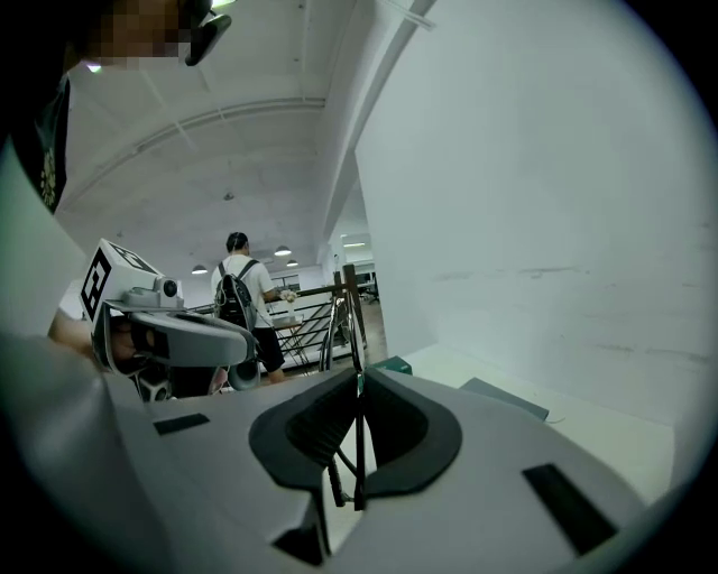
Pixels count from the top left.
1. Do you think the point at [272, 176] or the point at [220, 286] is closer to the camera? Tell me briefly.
It looks like the point at [220, 286] is nearer.
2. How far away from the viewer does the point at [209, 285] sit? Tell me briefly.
5.15 m.
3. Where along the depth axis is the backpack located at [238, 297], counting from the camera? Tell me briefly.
The backpack located at [238, 297] sits about 1.09 m away.
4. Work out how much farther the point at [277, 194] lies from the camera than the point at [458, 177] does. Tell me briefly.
It's 3.47 m deeper.
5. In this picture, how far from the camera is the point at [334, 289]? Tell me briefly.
I'd estimate 2.46 m.
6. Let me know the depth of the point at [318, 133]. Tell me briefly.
The depth is 2.30 m.
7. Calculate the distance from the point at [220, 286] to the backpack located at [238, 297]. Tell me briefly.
About 0.19 m apart.
